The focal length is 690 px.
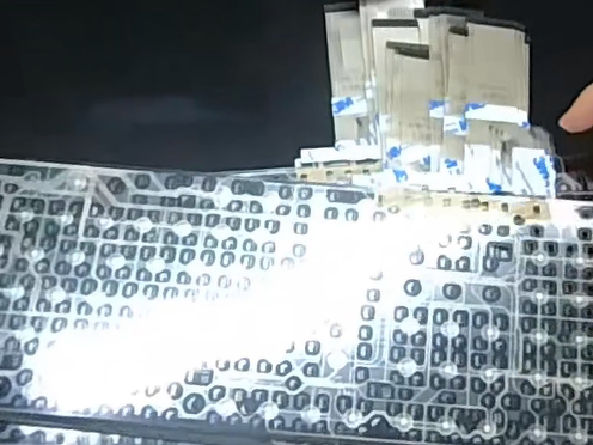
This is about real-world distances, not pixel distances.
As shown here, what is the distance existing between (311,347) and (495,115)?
0.154 metres

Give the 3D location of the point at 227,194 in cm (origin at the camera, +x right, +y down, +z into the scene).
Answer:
(-3.2, -1.3, 34.6)

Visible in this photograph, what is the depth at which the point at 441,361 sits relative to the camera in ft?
1.021

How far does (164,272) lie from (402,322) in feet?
0.379

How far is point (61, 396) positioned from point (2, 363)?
3.2 cm

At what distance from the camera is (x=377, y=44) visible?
0.379 metres

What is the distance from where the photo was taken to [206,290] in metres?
0.331

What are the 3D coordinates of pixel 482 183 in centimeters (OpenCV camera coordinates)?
(9.4, -1.9, 33.5)

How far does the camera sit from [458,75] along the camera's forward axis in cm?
36.8

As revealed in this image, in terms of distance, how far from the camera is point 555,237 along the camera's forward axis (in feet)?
1.056

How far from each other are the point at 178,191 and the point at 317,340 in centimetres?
10.1

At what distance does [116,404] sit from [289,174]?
0.138 m

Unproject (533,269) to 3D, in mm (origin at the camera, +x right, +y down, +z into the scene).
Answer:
(115, 23, 319)

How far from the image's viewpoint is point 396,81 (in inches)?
14.63

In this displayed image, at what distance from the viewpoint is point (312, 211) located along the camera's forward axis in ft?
1.115

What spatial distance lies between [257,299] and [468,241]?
0.344 feet

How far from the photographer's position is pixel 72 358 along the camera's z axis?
0.325m

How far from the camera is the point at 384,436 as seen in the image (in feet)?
0.990
